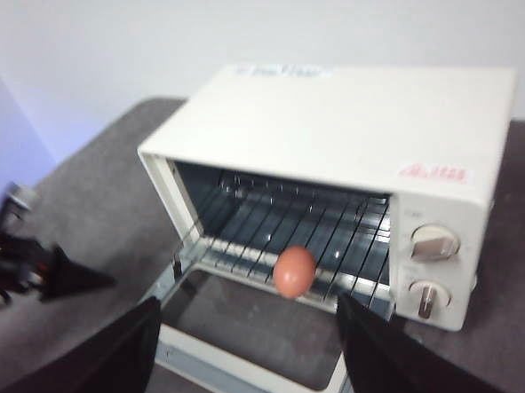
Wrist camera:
1. hmm, the egg near 293,270... left of my hand or right?
right
2. how far is the egg near 293,270 in front of gripper along the direction its pointing
A rough figure will do. Write numbers in words.
twenty-seven centimetres
